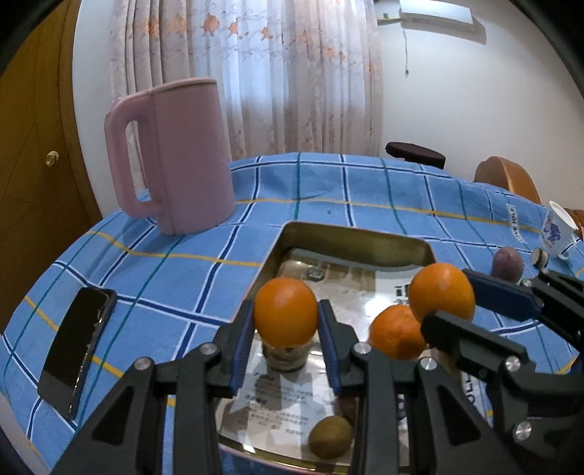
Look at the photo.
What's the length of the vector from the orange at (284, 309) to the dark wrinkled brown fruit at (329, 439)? 7.9 centimeters
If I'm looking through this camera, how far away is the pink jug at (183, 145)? 23.8 centimeters
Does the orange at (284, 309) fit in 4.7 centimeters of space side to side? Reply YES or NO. YES
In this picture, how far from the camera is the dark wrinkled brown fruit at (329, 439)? 8.6 centimeters
